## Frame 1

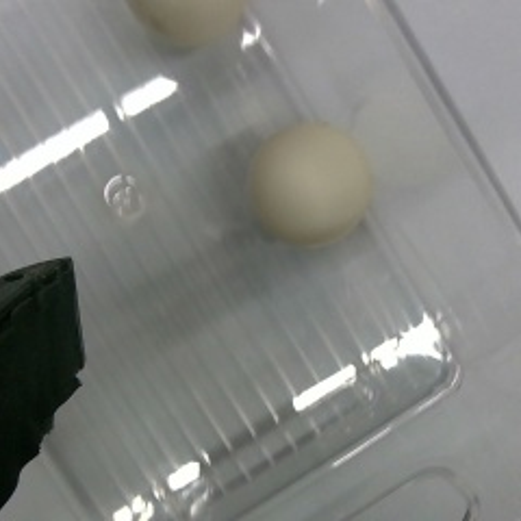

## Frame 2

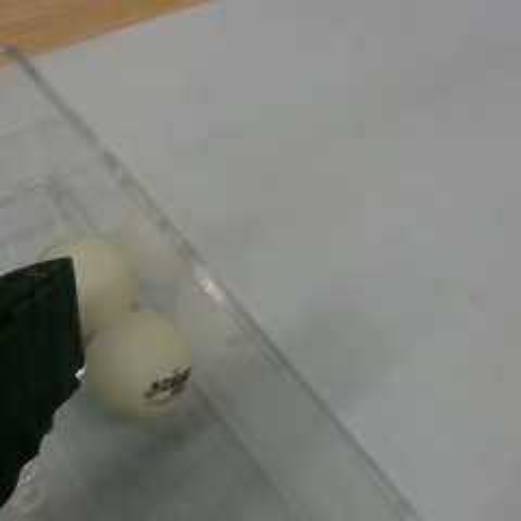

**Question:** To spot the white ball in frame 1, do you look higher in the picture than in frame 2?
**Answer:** yes

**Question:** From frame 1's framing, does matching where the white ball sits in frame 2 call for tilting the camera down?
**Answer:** no

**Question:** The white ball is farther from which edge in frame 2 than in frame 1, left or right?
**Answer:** right

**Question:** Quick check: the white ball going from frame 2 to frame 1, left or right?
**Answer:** right

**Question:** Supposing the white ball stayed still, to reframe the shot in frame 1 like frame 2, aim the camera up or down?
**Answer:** up

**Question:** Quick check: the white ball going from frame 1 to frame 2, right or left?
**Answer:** left

